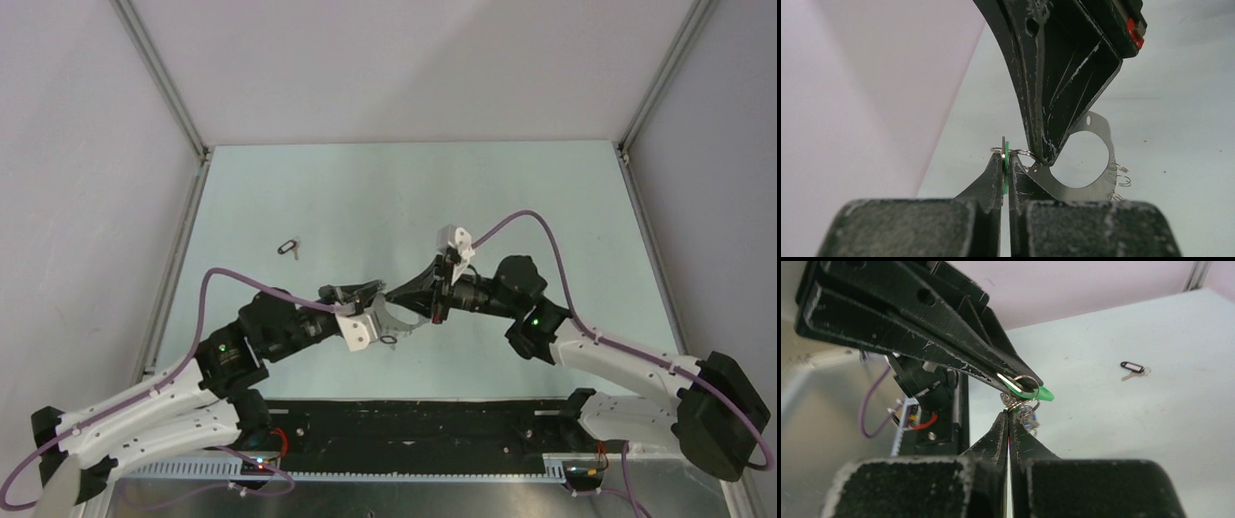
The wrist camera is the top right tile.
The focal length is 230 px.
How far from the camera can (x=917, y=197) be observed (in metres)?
0.70

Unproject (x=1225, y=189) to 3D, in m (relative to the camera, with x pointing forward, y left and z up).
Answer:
(0.269, -0.255, -0.071)

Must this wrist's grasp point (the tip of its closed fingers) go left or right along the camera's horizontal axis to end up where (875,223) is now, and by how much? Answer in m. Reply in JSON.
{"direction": "left", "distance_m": 0.017}

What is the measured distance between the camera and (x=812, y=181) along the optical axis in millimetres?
541

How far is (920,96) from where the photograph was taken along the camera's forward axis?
714 mm

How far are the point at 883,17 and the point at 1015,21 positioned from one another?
67.2 centimetres

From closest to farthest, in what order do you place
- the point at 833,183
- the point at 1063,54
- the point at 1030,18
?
the point at 1030,18 < the point at 1063,54 < the point at 833,183

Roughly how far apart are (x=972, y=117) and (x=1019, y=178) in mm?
591

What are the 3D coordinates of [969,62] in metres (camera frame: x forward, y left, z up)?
(0.821, 0.141, 0.237)

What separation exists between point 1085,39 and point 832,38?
0.66 meters

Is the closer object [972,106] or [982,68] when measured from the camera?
[972,106]

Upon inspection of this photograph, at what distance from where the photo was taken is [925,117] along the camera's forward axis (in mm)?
726

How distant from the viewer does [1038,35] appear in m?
0.11

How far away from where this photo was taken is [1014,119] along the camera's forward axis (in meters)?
0.56

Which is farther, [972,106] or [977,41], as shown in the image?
[977,41]

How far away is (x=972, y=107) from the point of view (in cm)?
69.8

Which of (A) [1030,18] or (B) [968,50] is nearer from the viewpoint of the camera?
(A) [1030,18]

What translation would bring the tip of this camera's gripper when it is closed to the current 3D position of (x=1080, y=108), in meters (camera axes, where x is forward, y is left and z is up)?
(-0.003, -0.047, 0.032)

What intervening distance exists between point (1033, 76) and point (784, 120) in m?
0.64

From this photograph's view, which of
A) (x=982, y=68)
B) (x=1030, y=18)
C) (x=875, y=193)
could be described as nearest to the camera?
(x=1030, y=18)

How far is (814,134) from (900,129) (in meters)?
0.20

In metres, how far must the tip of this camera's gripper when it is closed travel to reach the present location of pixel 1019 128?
0.38

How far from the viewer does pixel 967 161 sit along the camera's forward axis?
2.001ft

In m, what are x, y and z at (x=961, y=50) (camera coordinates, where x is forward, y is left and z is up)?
(0.810, 0.169, 0.273)

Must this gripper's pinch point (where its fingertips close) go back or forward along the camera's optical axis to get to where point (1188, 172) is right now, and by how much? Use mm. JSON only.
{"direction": "forward", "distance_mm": 149}

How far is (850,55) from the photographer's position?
583 mm

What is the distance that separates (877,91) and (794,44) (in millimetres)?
186
